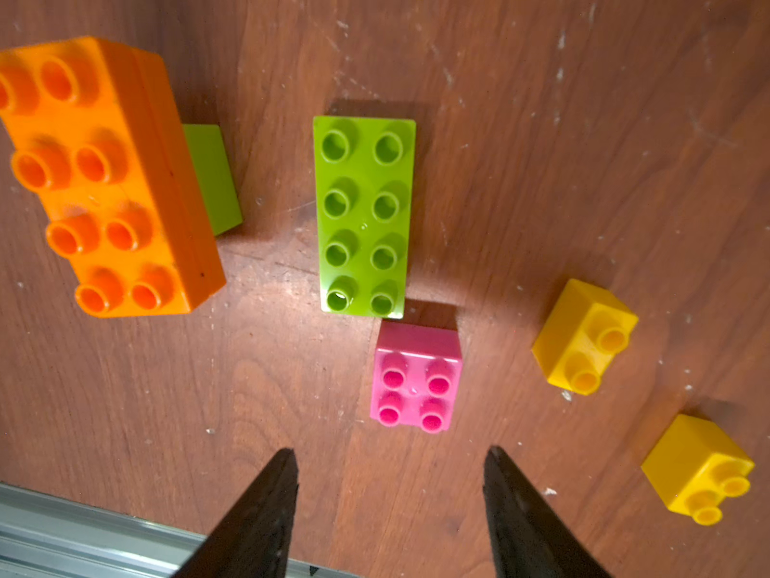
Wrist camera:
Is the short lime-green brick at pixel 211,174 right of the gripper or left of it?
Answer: left
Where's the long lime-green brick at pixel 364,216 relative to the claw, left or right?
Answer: left
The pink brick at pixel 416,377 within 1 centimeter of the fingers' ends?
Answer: nope
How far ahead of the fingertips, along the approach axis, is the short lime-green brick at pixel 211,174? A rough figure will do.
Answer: 5 centimeters
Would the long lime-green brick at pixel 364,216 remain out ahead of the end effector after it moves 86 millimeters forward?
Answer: nope
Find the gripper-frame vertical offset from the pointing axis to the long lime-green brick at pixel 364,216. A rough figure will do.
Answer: up: 6 centimeters
